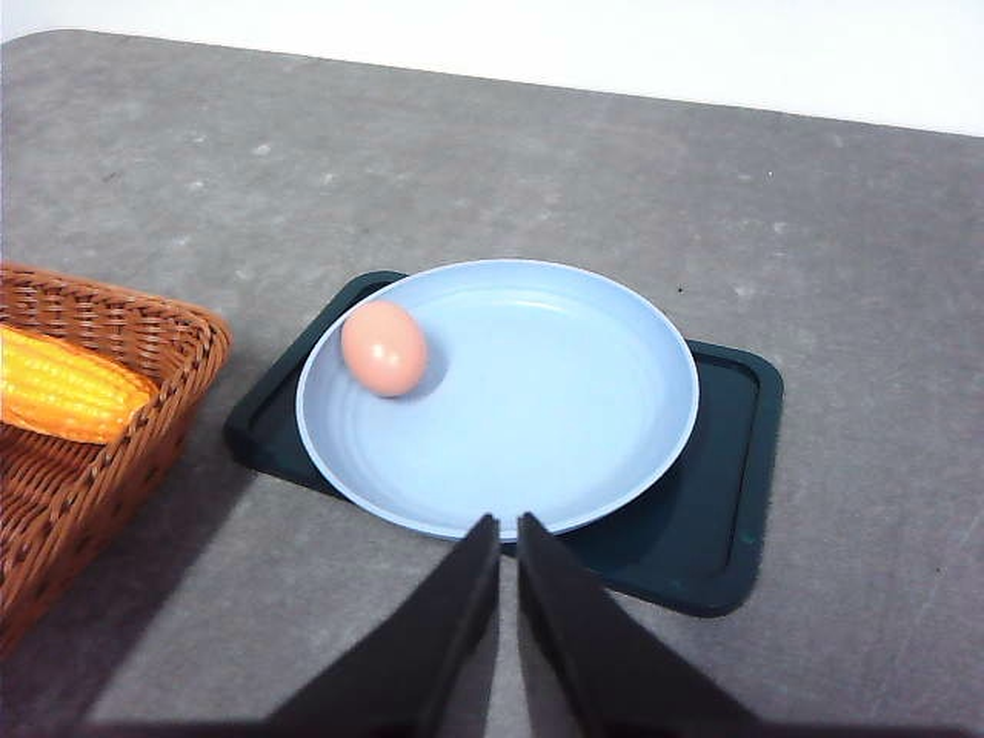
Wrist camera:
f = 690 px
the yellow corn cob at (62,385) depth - 33 centimetres
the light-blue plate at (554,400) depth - 37 centimetres
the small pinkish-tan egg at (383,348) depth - 35 centimetres
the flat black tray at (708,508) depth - 33 centimetres
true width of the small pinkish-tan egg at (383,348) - 5 centimetres
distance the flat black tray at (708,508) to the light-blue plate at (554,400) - 10 centimetres
